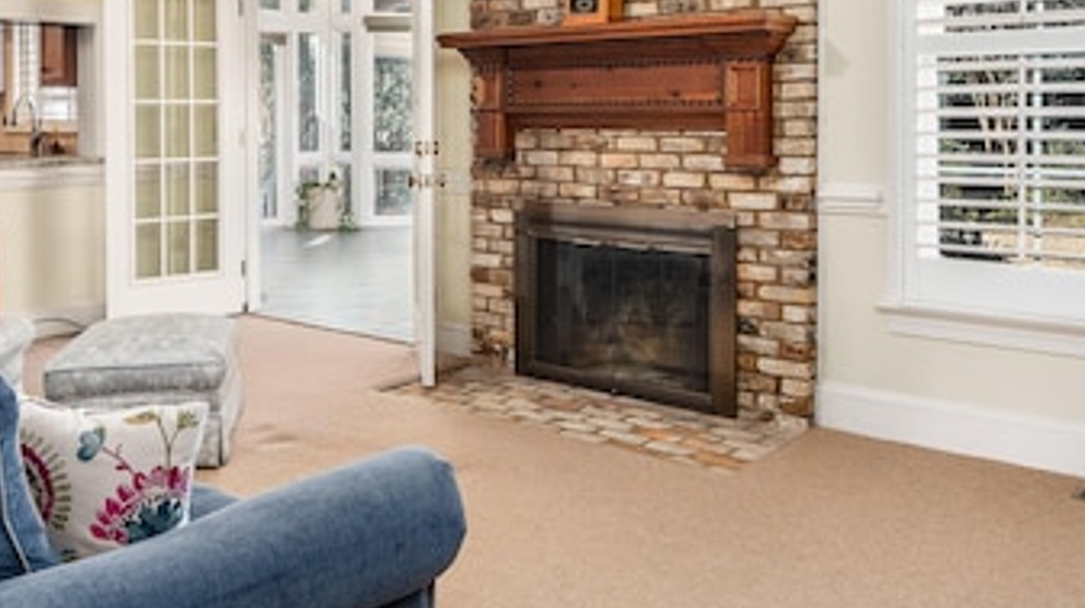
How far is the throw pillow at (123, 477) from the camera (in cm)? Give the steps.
Opposite edges: (18, 441), (204, 441)
Real size ≈ 26.3 cm
Size in pixels = 204 − 18 = 186 px
Focal length ≈ 1160 px
Distance = focal length × real size / size in pixels = 1160 × 26.3 / 186 = 164.0 cm
